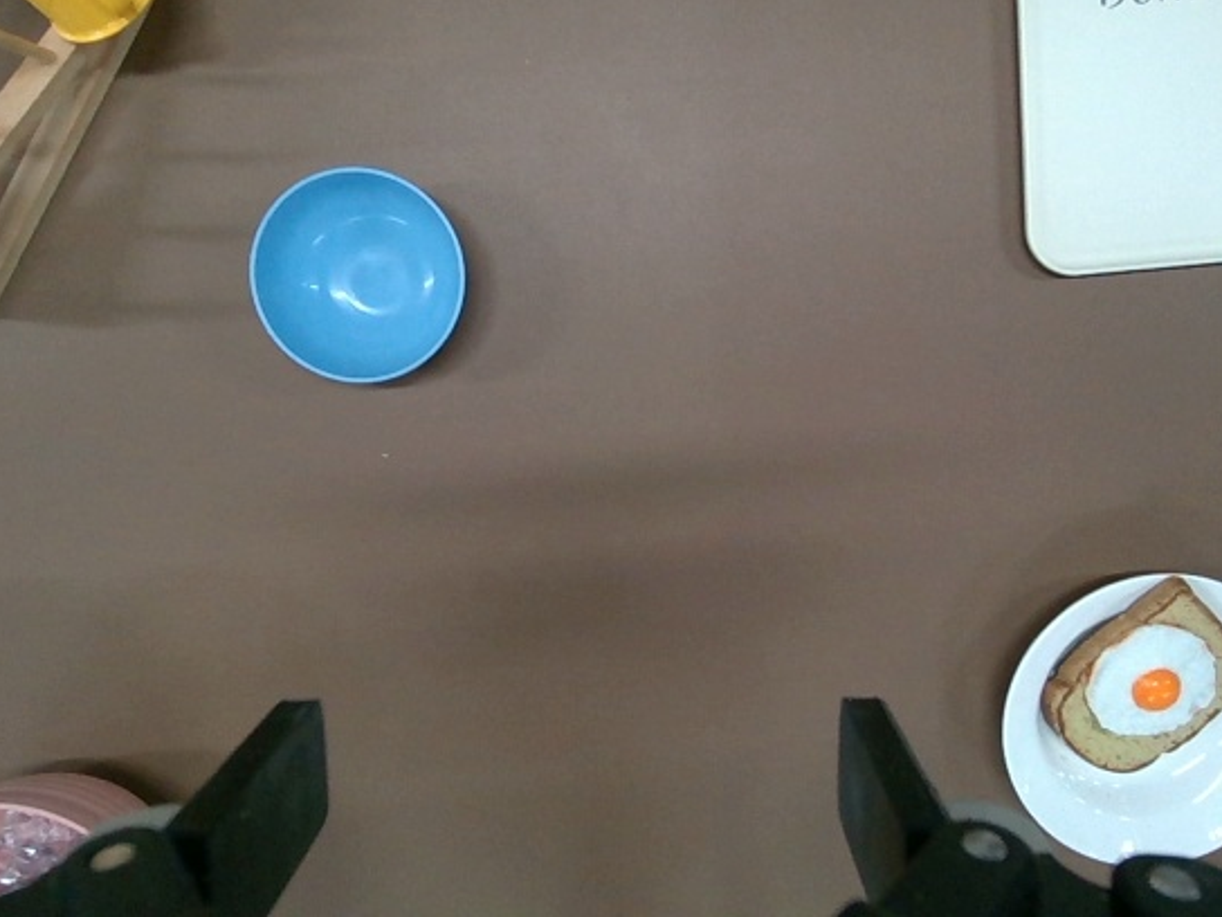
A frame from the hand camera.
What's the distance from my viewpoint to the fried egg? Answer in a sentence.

That's 60.2 centimetres.

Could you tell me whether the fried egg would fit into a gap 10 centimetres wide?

yes

